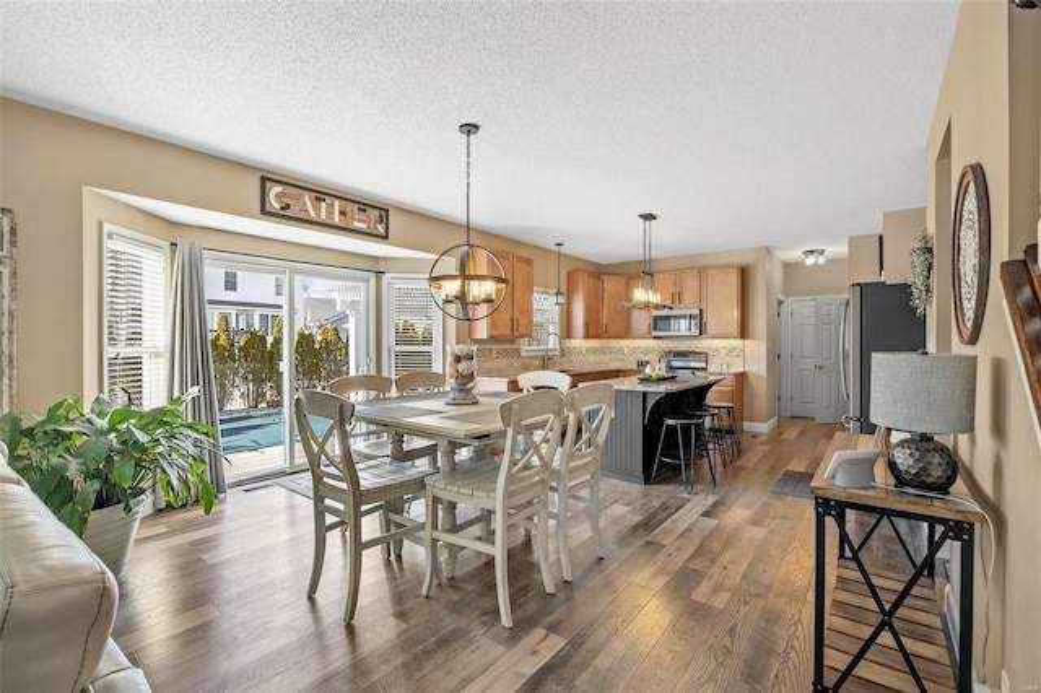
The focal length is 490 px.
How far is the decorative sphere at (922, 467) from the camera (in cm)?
158.7
